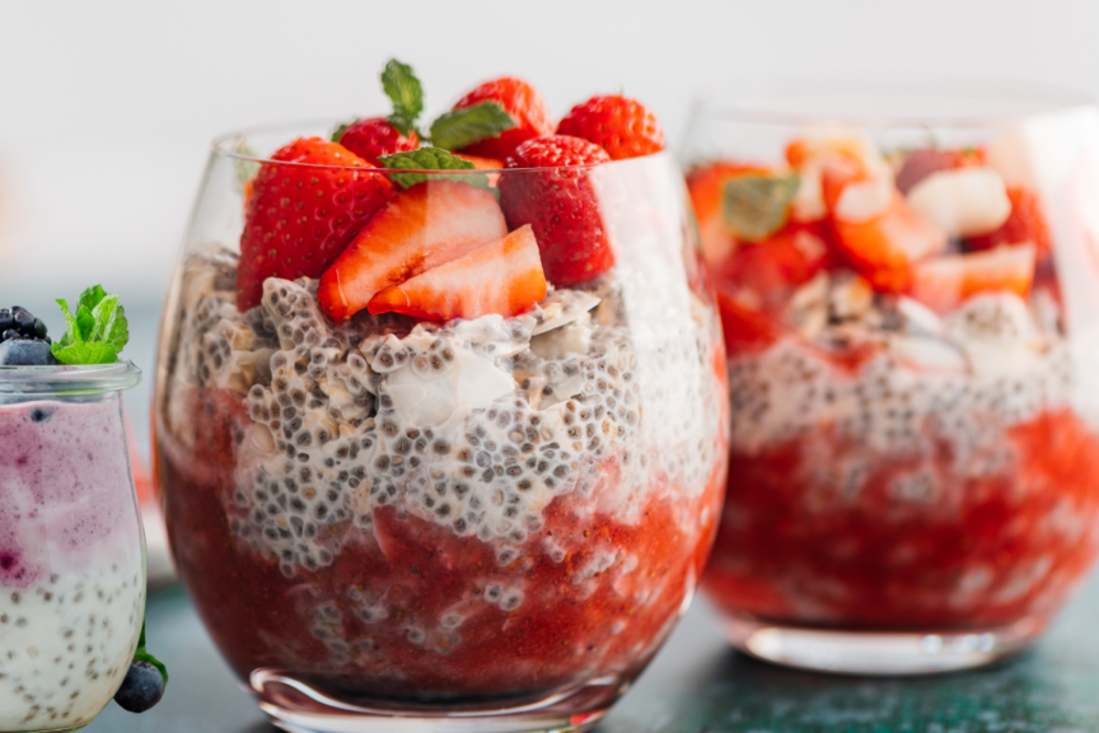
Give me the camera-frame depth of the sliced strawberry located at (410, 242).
36 centimeters.

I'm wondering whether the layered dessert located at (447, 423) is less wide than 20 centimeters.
Yes.

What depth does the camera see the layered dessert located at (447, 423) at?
35 centimeters.

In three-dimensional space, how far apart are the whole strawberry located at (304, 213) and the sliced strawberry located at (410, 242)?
2 centimeters.

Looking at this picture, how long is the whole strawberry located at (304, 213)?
4 centimeters.

